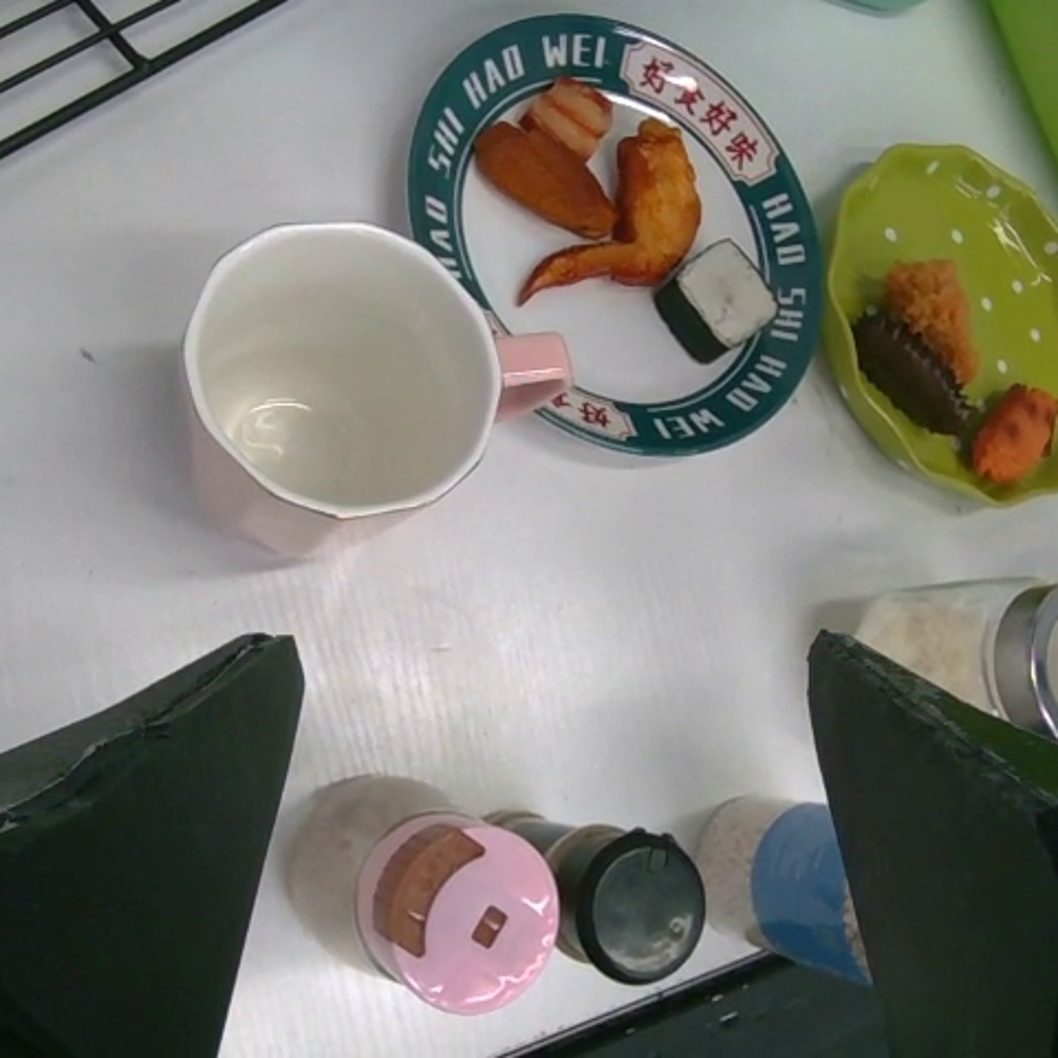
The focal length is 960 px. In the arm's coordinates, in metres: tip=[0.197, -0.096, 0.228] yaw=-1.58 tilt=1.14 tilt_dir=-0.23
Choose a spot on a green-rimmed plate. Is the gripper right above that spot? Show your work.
Green-rimmed plate: at (653, 406)
Where the gripper would land: (301, 705)
Gap right in the picture ≈ 0.140 m
Gap up in the picture ≈ 0.129 m
Picture right, in the arm's axes = (cos(yaw), sin(yaw)) = (cos(-1.58), sin(-1.58)) = (-0.009, -1.000)
Picture up, in the arm's axes = (-sin(yaw), cos(yaw)) = (1.000, -0.009)
Move = gap right × picture right + gap up × picture up = 0.140 × (-0.009, -1.000) + 0.129 × (1.000, -0.009) = (0.128, -0.141) m
Target = tip + move = (0.197, -0.096) + (0.128, -0.141) = (0.325, -0.237) m
Distance to move = √(0.128² + (-0.141)²) = 0.190 m
Lined up (within 0.02 m)? 0.190 ≥ 0.02, so no
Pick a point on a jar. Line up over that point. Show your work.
Jar: at (1023, 644)
Where the gripper would land: (301, 705)
Gap right in the picture ≈ 0.240 m
Gap up in the picture ≈ 0.023 m
Picture right, in the arm's axes = (cos(yaw), sin(yaw)) = (cos(-1.58), sin(-1.58)) = (-0.009, -1.000)
Picture up, in the arm's axes = (-sin(yaw), cos(yaw)) = (1.000, -0.009)
Move = gap right × picture right + gap up × picture up = 0.240 × (-0.009, -1.000) + 0.023 × (1.000, -0.009) = (0.021, -0.240) m
Target = tip + move = (0.197, -0.096) + (0.021, -0.240) = (0.218, -0.336) m
Distance to move = √(0.021² + (-0.240)²) = 0.241 m
Lined up already (within 0.02 m)? 0.241 ≥ 0.02, so no
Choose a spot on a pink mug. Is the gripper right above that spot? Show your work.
Pink mug: at (355, 380)
Where the gripper would land: (301, 705)
Gap right in the picture ≈ 0.004 m
Gap up in the picture ≈ 0.106 m
Picture right, in the arm's axes = (cos(yaw), sin(yaw)) = (cos(-1.58), sin(-1.58)) = (-0.009, -1.000)
Picture up, in the arm's axes = (-sin(yaw), cos(yaw)) = (1.000, -0.009)
Move = gap right × picture right + gap up × picture up = 0.004 × (-0.009, -1.000) + 0.106 × (1.000, -0.009) = (0.106, -0.005) m
Target = tip + move = (0.197, -0.096) + (0.106, -0.005) = (0.303, -0.101) m
Distance to move = √(0.106² + (-0.005)²) = 0.106 m
Lined up (within 0.02 m)? 0.106 ≥ 0.02, so no
